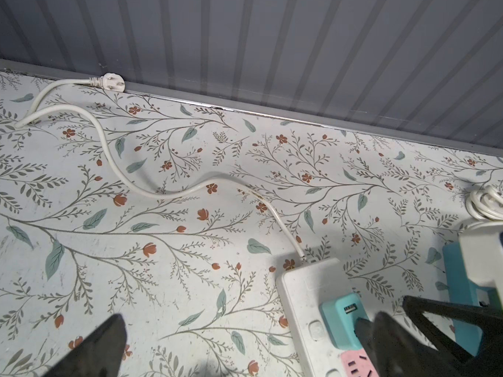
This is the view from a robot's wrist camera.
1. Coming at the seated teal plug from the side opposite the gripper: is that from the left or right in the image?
Right.
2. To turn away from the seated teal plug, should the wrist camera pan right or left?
Left.
